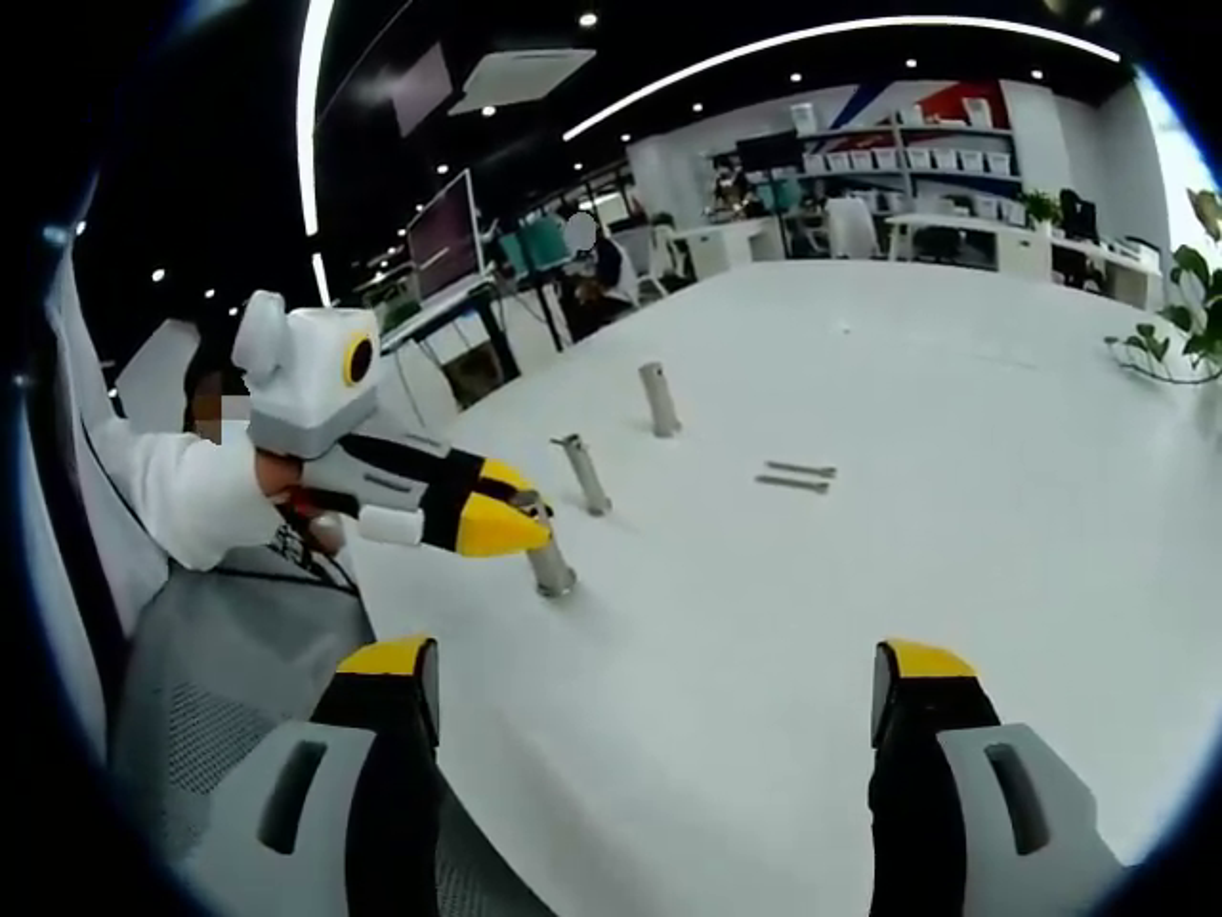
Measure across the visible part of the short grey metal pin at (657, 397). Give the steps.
Actual span ≈ 6.9 cm
Endpoints: (647, 363), (669, 436)
Apparent span = √((669 - 647)² + (436 - 363)²) = 76 px
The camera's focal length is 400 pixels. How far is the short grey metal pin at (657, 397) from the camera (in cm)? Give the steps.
Depth = focal length × actual span / apparent span = 400 × 6.9 / 76 = 36.3 cm
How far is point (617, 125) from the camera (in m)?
4.32
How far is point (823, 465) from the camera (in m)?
0.27
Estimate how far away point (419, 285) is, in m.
0.86
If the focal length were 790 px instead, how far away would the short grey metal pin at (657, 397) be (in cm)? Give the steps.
Depth = focal length × actual span / apparent span = 790 × 6.9 / 76 = 71.7 cm
